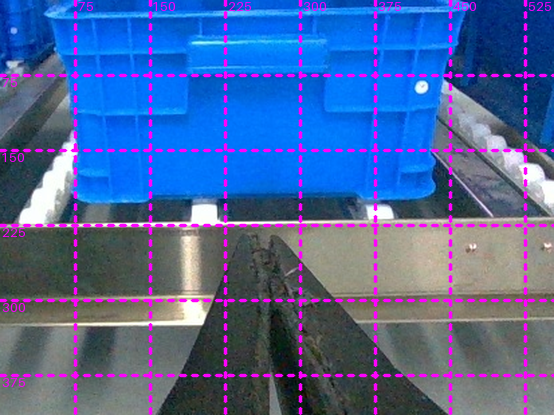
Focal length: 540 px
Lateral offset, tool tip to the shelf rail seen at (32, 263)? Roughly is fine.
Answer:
left 148 mm
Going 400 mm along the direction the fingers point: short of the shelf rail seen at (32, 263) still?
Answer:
no
